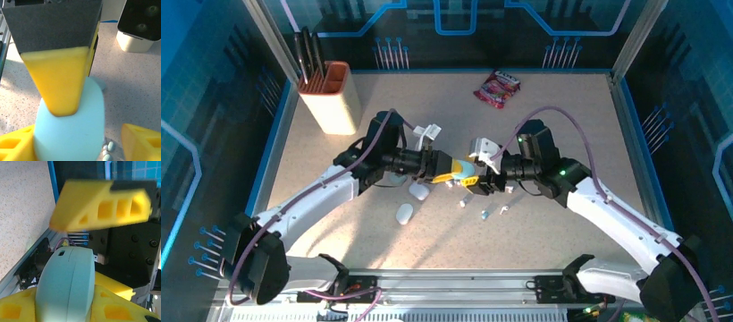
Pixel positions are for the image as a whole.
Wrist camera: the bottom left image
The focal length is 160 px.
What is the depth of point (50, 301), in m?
0.066
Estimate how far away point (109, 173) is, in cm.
61.0
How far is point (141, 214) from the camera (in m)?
0.103
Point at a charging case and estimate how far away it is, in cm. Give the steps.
Location: (65, 295)
Endpoints: (37, 286), (93, 295)
Size in pixels = sqrt((93 - 37)^2 + (295 - 286)^2) = 57 px
Physical size ≈ 2.5 cm
Depth = focal length * physical size / size in pixels = 160 * 2.5 / 57 = 7.0 cm
